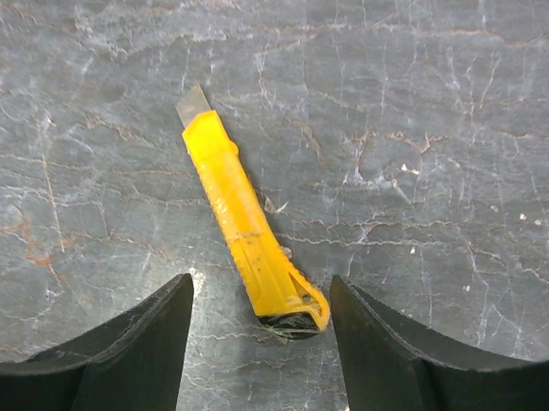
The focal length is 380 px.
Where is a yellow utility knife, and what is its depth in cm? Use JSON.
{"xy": [288, 304], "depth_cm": 17.5}
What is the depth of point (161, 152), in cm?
21.0
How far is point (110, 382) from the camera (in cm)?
7.3
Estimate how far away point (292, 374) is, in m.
0.182
